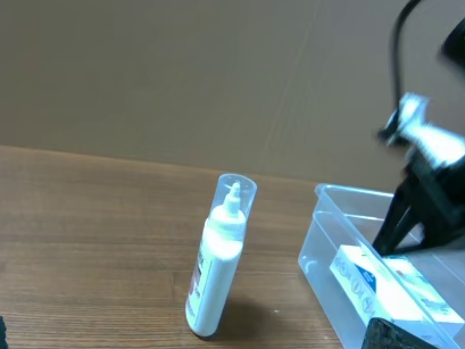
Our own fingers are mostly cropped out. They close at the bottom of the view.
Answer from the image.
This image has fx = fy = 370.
How far am I from the tub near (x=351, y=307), measured at the fingertips?
[1] 445 millimetres
[2] 274 millimetres
[3] 1171 millimetres
[4] 722 millimetres
2
